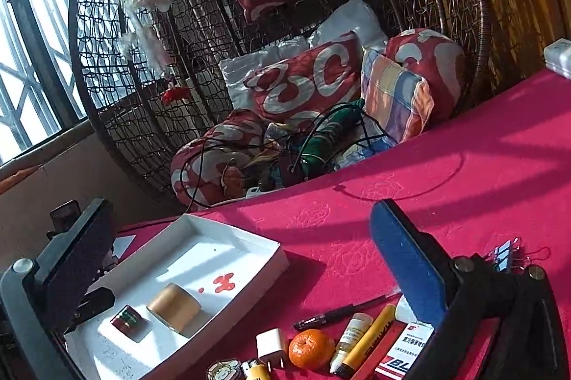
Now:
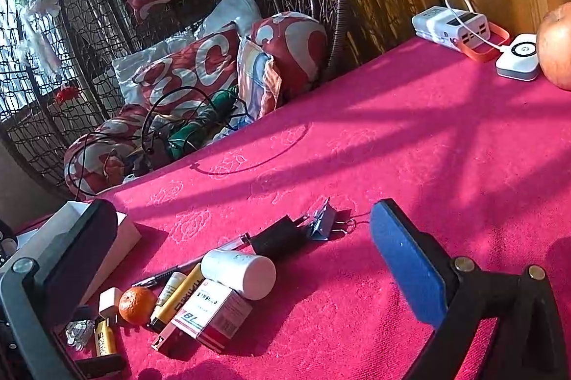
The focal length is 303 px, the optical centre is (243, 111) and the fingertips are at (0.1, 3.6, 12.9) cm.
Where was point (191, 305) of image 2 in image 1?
[398, 351]
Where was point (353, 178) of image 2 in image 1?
[521, 217]
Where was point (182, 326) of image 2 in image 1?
[388, 373]
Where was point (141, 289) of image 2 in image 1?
[317, 332]
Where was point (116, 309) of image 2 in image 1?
[284, 354]
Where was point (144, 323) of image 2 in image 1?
[318, 368]
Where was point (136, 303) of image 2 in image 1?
[317, 349]
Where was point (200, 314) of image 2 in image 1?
[409, 359]
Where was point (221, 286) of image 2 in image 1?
[429, 329]
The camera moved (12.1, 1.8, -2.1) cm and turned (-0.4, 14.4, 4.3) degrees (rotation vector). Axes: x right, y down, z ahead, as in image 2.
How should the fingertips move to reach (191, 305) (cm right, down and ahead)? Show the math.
In image 1: (398, 351)
Lens distortion: too large to triangulate
Depth ≈ 18.7 cm
Right of the camera ≈ -3.9 cm
Down from the camera ≈ 14.3 cm
From the fingertips = (right, down, depth) - fingertips = (-3.9, 14.3, 18.7) - (0.1, 3.6, 12.9) = (-4.0, 10.7, 5.8) cm
Between the fingers? no
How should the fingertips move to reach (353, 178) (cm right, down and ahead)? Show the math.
In image 1: (521, 217)
Lens distortion: too large to triangulate
Depth ≈ 27.4 cm
Right of the camera ≈ 10.6 cm
Down from the camera ≈ 6.5 cm
From the fingertips = (right, down, depth) - fingertips = (10.6, 6.5, 27.4) - (0.1, 3.6, 12.9) = (10.5, 2.9, 14.5) cm
Between the fingers? no
